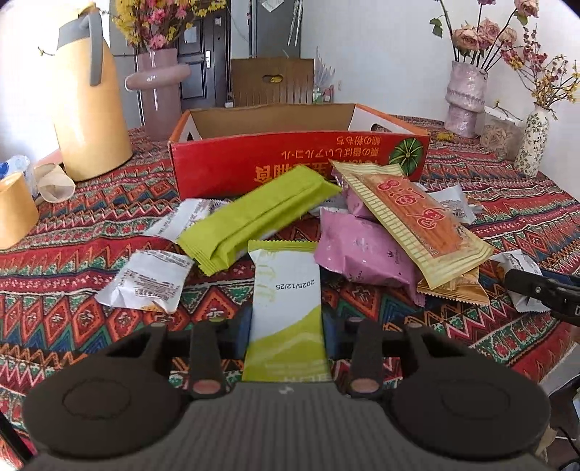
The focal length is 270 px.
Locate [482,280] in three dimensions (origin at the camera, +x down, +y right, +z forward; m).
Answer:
(0.035, 0.179, 0.200)

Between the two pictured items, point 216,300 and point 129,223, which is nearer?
point 216,300

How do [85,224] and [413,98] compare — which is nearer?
[85,224]

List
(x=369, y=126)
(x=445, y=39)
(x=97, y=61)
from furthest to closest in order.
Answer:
(x=445, y=39) > (x=369, y=126) > (x=97, y=61)

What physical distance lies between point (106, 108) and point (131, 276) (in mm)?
336

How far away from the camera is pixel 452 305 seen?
17.9 centimetres

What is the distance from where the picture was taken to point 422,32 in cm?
82.6

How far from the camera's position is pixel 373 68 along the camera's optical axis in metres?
1.306

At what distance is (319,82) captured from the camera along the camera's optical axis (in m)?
2.133

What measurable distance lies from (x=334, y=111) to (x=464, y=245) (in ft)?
1.278

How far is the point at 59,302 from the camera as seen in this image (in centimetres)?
16.8

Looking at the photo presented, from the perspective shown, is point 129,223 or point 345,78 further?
point 345,78

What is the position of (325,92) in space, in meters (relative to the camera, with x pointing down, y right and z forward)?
(-1.205, 0.313, 1.950)

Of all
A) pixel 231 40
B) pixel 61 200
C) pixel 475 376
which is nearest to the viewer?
pixel 475 376

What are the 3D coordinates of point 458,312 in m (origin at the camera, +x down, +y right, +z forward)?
(0.055, 0.131, 0.173)

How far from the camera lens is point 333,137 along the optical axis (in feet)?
0.908

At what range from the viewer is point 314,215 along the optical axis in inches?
10.35

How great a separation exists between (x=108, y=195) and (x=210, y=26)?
15.412 ft

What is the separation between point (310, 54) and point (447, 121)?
7.146 ft

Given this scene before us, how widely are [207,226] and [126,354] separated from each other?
143 millimetres

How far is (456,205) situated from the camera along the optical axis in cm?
23.3

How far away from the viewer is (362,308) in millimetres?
181

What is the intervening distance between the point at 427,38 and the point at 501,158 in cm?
72.1
